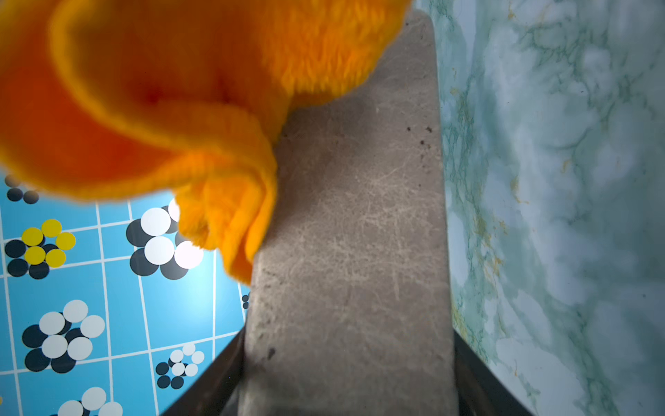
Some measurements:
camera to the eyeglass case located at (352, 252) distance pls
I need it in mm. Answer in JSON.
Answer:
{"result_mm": 75}
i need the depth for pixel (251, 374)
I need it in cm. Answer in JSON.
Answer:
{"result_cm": 7}
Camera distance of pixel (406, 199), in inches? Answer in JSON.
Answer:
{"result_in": 3}
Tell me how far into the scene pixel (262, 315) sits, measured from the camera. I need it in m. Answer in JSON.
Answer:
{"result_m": 0.07}
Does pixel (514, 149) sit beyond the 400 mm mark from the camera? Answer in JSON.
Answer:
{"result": false}
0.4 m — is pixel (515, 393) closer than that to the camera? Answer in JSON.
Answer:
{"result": true}
